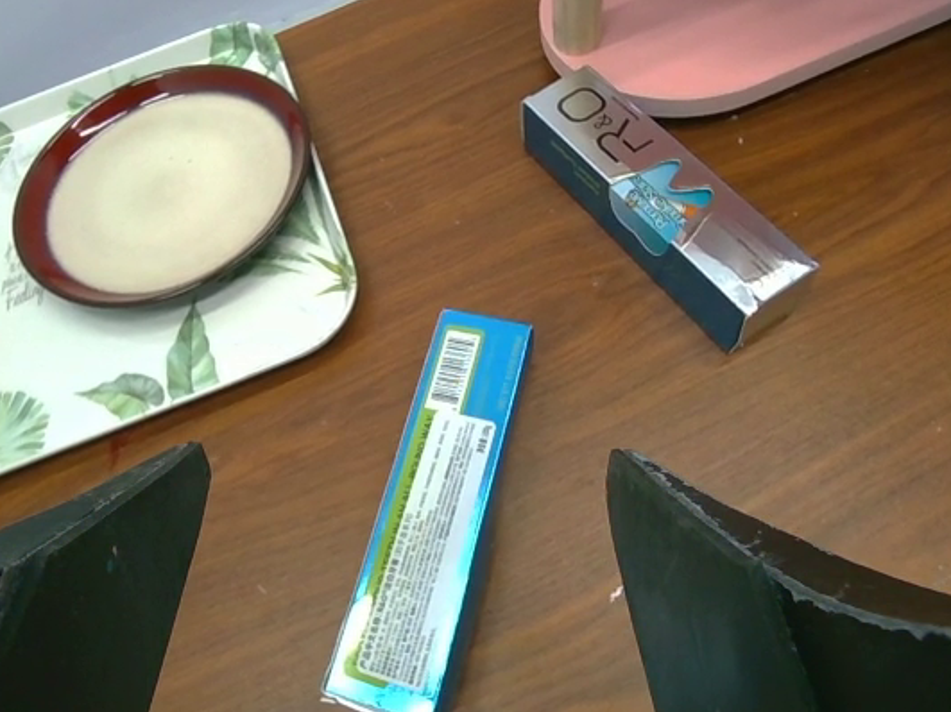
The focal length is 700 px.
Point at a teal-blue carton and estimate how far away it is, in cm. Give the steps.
Location: (405, 634)
Endpoints: (382, 501), (488, 533)
Size in pixels = sqrt((488 - 382)^2 + (533 - 501)^2) = 111 px
Physical size: about 5.0 cm
Distance = focal length * physical size / size in pixels = 700 * 5.0 / 111 = 31.5 cm
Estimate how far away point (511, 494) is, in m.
0.35
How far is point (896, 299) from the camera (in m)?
0.36
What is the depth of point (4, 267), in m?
0.47
